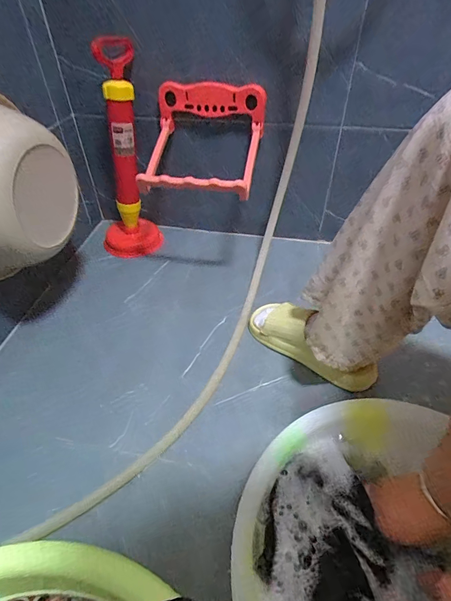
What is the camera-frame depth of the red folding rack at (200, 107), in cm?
66.7
